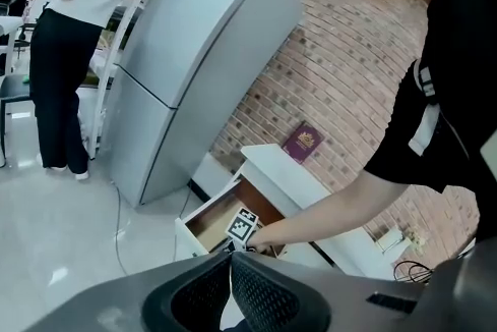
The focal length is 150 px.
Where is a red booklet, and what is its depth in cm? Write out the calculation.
Pixel: (302, 141)
Edges: (291, 132), (313, 151)
Size in pixels = sqrt((313 - 291)**2 + (151 - 132)**2) = 29 px
True size ~ 17.0 cm
Distance from the camera = focal length * true size / size in pixels = 150 * 17.0 / 29 = 87.9 cm
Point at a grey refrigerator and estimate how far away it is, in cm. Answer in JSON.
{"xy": [194, 71], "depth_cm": 48.9}
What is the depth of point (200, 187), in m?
1.261
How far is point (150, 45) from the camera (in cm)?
49.4
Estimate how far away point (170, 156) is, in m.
0.792
